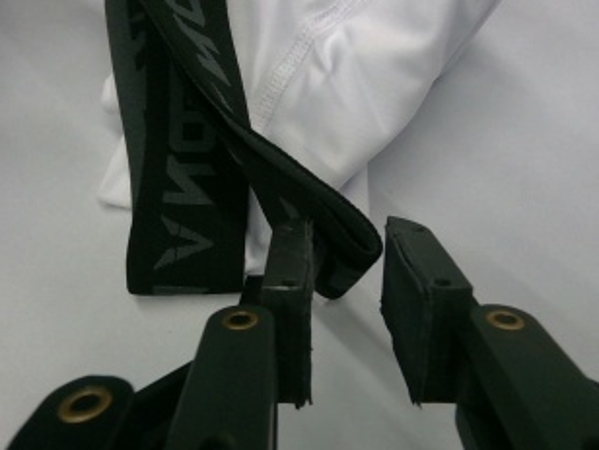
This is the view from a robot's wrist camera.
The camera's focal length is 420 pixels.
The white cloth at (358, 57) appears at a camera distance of 13.4 cm.
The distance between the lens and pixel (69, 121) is 18.0 cm.
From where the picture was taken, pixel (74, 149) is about 17.2 cm away.
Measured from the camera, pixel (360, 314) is 13.1 cm away.
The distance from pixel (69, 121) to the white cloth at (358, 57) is 12.5 cm.
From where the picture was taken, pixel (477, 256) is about 13.7 cm away.
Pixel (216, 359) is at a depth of 6.1 cm.
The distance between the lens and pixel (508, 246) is 13.8 cm.
